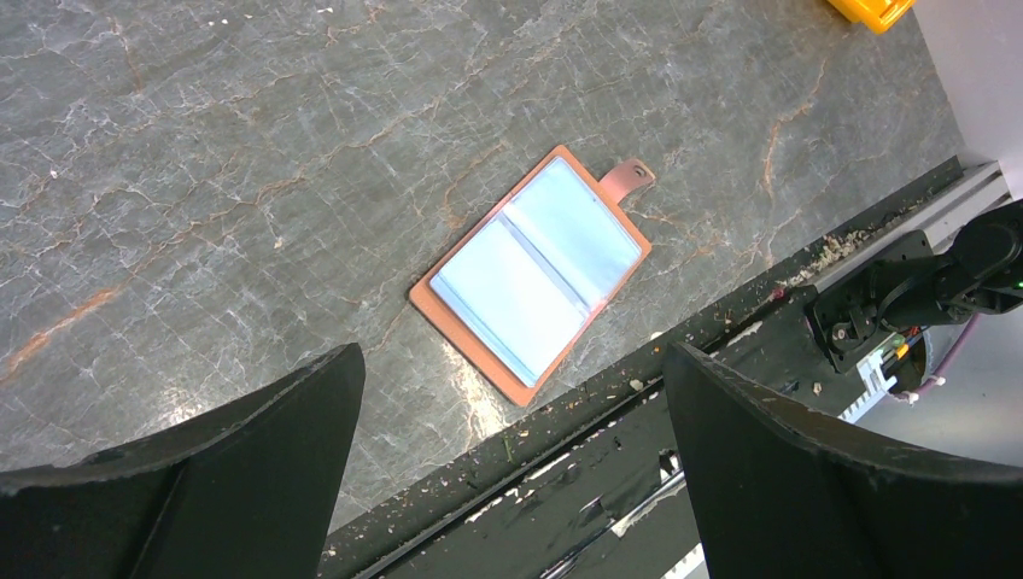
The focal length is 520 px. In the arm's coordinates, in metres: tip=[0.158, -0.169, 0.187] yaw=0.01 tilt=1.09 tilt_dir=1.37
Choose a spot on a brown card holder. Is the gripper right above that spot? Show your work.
Brown card holder: at (630, 175)
Spot straight below the gripper: (400, 368)
Error right in the image ≈ 0.157 m
Error up in the image ≈ 0.139 m
Image right, in the arm's axes = (cos(yaw), sin(yaw)) = (cos(0.01), sin(0.01)) = (1.000, 0.010)
Image up, in the arm's axes = (-sin(yaw), cos(yaw)) = (-0.010, 1.000)
Move = error right * image right + error up * image up = 0.157 * (1.000, 0.010) + 0.139 * (-0.010, 1.000) = (0.156, 0.141) m
Target = tip + move = (0.158, -0.169) + (0.156, 0.141) = (0.314, -0.028) m
Length of the move = sqrt(0.156^2 + 0.141^2) = 0.210 m
Lined up (within 0.02 m)? 0.210 >= 0.02, so no
